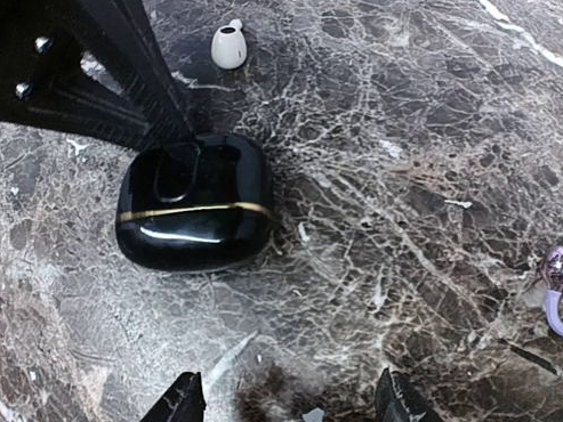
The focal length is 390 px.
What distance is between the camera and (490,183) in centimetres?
11.2

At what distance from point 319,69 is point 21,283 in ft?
0.522

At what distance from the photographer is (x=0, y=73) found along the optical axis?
0.346 feet

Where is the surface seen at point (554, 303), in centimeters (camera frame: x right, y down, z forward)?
(7.6, 2.7, 8.9)

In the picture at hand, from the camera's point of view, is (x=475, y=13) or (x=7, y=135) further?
(x=7, y=135)

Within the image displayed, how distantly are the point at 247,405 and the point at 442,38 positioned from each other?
0.151m

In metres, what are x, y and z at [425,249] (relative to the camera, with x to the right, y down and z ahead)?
(0.043, 0.012, 0.111)

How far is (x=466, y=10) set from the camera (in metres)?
0.140

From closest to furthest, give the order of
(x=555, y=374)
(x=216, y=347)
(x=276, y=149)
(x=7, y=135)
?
(x=555, y=374), (x=216, y=347), (x=276, y=149), (x=7, y=135)

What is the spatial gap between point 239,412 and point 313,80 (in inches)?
4.72

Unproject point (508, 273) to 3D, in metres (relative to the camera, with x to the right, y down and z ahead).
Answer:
(0.067, 0.019, 0.101)

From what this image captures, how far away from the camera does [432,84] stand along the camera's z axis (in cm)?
13.1

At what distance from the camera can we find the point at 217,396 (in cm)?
11.0

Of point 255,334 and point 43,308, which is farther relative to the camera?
point 43,308

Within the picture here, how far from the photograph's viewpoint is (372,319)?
108mm

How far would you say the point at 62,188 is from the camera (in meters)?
0.161

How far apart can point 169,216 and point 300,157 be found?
4.9 centimetres

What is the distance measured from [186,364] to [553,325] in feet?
0.365

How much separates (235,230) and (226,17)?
12.1cm

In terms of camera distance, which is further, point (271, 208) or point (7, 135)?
point (7, 135)

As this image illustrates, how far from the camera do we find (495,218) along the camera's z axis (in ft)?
0.354

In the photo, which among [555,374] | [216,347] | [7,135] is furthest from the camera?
[7,135]

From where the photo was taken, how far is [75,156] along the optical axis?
16.6 cm
